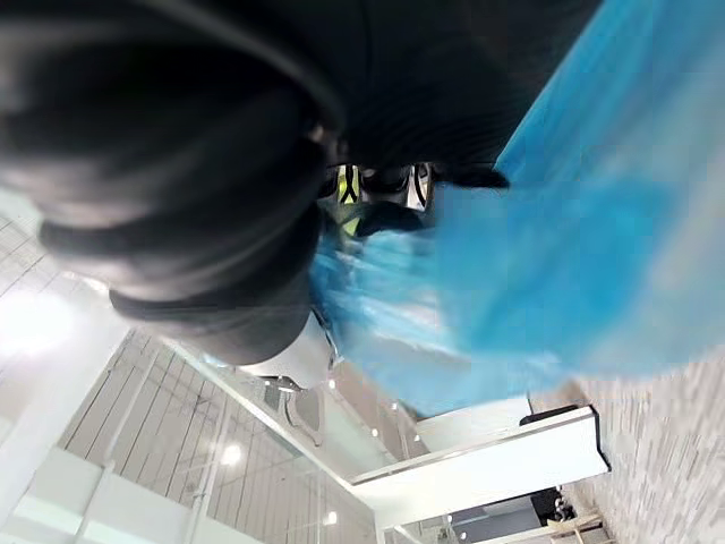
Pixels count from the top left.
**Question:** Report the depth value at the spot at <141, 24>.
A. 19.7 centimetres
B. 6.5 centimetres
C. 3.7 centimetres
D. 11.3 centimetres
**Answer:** C

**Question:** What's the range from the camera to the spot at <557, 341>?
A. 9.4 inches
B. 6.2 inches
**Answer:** B

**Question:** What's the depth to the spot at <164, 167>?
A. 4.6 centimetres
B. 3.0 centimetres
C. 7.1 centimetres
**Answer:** A

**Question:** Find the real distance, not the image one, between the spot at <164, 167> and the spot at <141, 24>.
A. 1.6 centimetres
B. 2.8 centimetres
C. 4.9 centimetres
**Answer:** A

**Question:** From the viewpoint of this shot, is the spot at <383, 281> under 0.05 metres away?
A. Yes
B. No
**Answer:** B

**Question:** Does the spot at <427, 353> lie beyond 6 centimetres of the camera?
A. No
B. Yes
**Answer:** B

